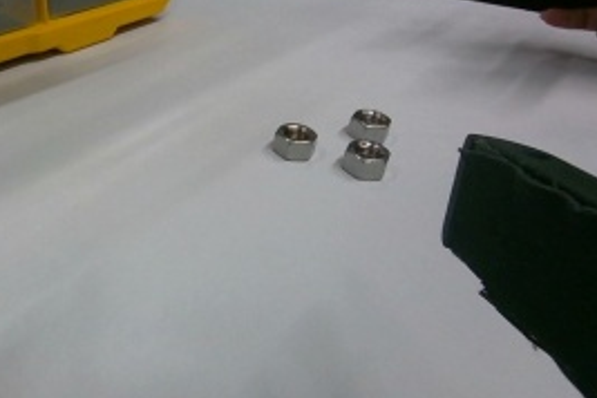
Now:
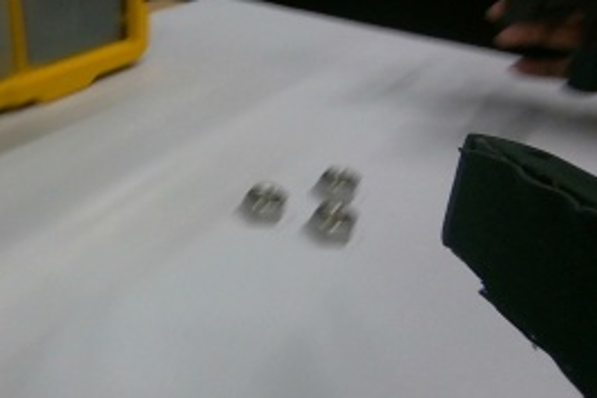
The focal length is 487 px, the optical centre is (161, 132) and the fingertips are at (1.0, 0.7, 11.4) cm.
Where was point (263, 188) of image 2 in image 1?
[290, 129]
